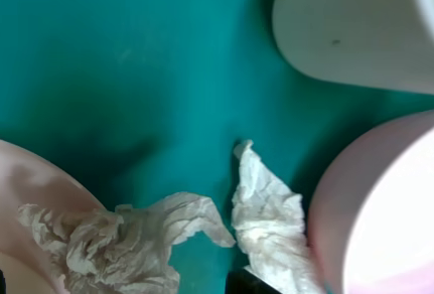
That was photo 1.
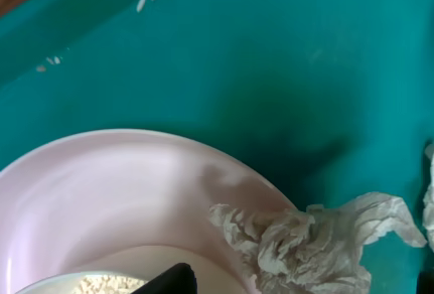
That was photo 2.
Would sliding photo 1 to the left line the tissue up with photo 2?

No.

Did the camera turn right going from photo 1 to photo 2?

No.

